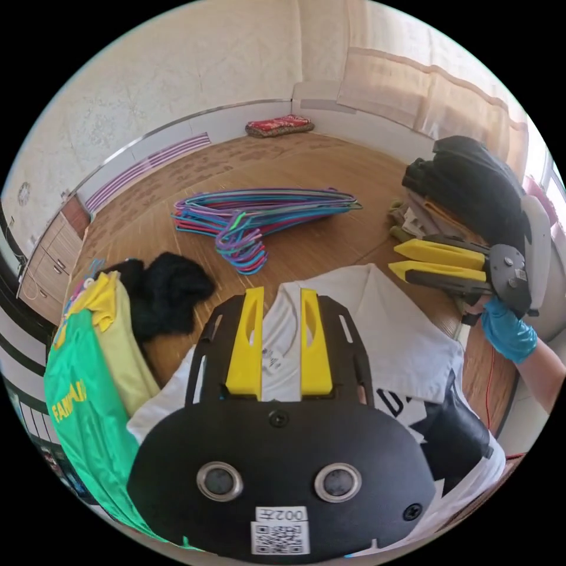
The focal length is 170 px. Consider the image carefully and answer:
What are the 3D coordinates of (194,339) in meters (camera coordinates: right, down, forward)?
(-0.219, 0.124, 0.353)

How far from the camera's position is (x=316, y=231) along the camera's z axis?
53.8 centimetres

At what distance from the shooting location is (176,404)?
250 millimetres

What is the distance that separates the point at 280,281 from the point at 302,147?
138.5 cm

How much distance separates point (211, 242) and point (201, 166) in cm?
109.2

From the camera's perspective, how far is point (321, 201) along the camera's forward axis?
43.7 cm

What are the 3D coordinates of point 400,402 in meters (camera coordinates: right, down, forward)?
(0.239, 0.241, 0.249)

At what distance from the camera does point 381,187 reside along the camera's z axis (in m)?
0.732

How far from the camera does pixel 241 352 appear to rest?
0.075 metres

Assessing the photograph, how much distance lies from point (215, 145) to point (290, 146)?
106.5 centimetres

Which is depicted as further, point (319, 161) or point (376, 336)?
point (319, 161)

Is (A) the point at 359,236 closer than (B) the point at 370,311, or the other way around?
(B) the point at 370,311

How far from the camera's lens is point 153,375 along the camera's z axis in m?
0.301

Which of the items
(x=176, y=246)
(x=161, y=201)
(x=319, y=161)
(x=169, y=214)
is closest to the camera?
(x=176, y=246)

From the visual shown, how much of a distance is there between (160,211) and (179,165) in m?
1.043

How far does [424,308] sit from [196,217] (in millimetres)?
790

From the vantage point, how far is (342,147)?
3.775 ft

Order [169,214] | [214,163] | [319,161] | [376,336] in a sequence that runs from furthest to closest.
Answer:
[214,163], [319,161], [169,214], [376,336]

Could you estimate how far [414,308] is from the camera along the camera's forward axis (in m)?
0.358

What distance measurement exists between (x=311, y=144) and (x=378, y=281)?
1.503m

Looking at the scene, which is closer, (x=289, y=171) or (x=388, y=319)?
(x=388, y=319)

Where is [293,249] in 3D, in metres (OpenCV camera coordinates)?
(0.024, -0.116, 0.496)

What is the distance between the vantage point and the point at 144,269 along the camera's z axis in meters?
0.453
